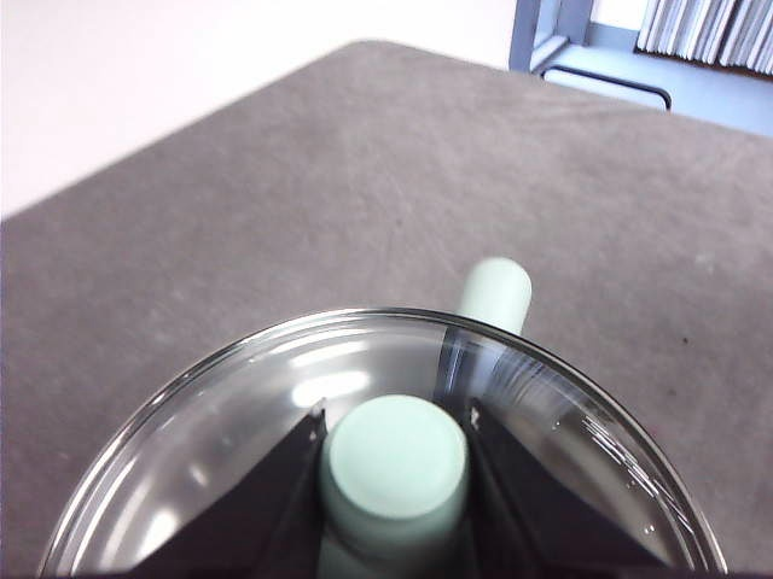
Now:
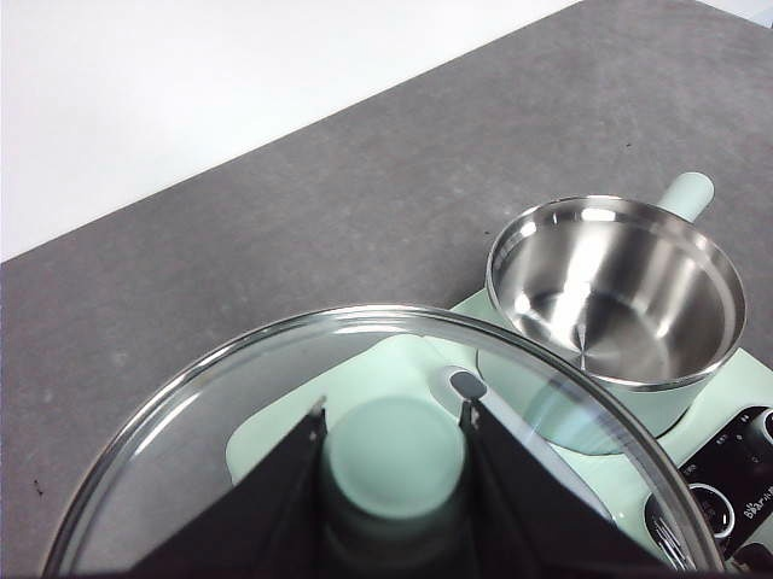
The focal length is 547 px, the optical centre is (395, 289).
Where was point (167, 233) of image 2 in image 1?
out of view
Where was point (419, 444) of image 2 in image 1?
moved
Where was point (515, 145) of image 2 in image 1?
[247, 248]
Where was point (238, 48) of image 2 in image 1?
out of view
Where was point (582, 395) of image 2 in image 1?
moved
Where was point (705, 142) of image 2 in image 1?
[487, 204]
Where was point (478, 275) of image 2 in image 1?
hidden
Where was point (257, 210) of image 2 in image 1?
out of view
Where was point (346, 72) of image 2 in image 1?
out of view
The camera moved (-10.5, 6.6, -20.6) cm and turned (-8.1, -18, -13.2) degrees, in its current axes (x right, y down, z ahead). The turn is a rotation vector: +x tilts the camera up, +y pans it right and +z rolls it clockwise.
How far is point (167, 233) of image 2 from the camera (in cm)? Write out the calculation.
Same point in image 1: out of view, so can't triangulate
Depth by eye ≈ 59.9 cm
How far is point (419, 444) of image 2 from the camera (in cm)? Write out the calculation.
Same point in image 1: it moved, so can't triangulate
Depth by eye ≈ 10.4 cm
